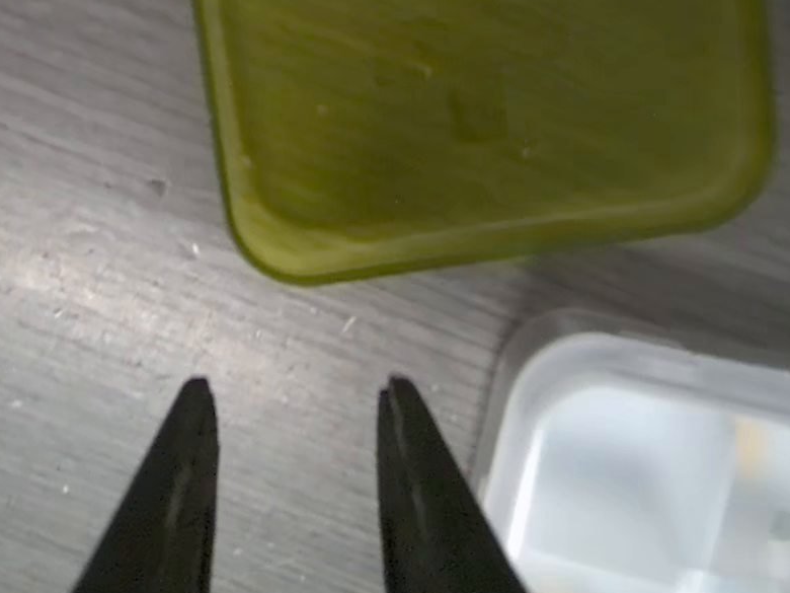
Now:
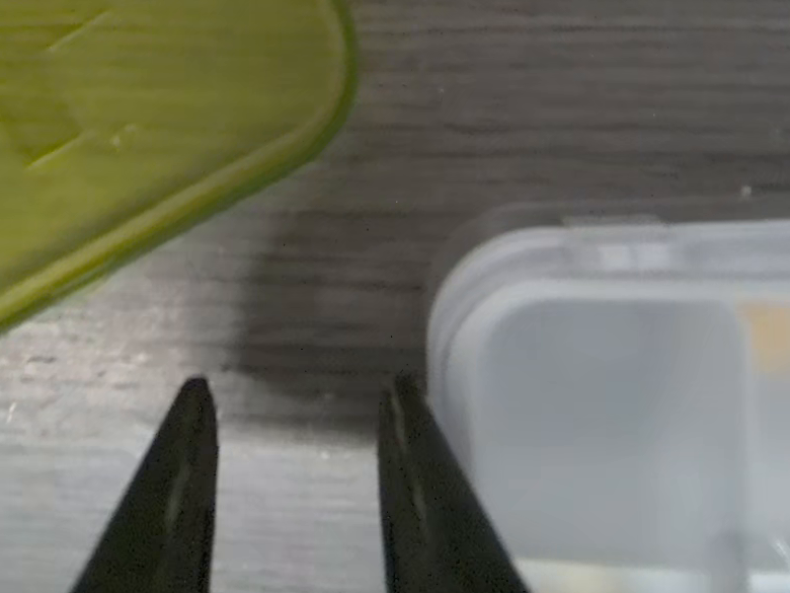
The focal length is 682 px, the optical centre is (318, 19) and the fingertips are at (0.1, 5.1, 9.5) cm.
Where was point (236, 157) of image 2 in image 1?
[619, 203]
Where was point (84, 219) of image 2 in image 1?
[478, 203]
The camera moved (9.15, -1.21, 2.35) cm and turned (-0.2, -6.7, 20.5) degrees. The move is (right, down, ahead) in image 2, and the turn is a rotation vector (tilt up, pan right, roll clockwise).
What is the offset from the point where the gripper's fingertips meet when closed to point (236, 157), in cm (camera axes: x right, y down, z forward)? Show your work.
Same point in image 1: (619, 203)
Lens distortion: small
Without the rotation = (619, 203) rotated by (0.2, 6.7, -20.5) degrees = (768, 73)
Shift in x = 768 − 236 = 532 px
Pixels from centre = 768 − 318 = 450 px
Depth = (focal length × move right − pixels from centre × move ahead) / shift = (682 × 9.15 − 450 × 2.35) / 532 = (6240.3 − 1057.5) / 532 = 5182.8 / 532 = 9.7 cm
Right of the camera ≈ -1.2 cm
Down from the camera ≈ 1.8 cm
Offset = (right, down, depth) − fingertips = (-1.2, 1.8, 9.7) − (0.1, 5.1, 9.5) = (-1.3, -3.3, 0.2) cm
Between the fingers? no
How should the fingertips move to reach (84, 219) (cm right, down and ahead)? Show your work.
Same point in image 1: (478, 203)
Lens distortion: small
Without the rotation = (478, 203) rotated by (0.2, 6.7, -20.5) degrees = (620, 123)
Shift in x = 620 − 84 = 536 px
Pixels from centre = 620 − 318 = 302 px
Depth = (focal length × move right − pixels from centre × move ahead) / shift = (682 × 9.15 − 302 × 2.35) / 536 = (6240.3 − 709.7) / 536 = 5530.6 / 536 = 10.3 cm
Right of the camera ≈ -3.5 cm
Down from the camera ≈ 2.8 cm
Offset = (right, down, depth) − fingertips = (-3.5, 2.8, 10.3) − (0.1, 5.1, 9.5) = (-3.6, -2.3, 0.8) cm
Between the fingers? no
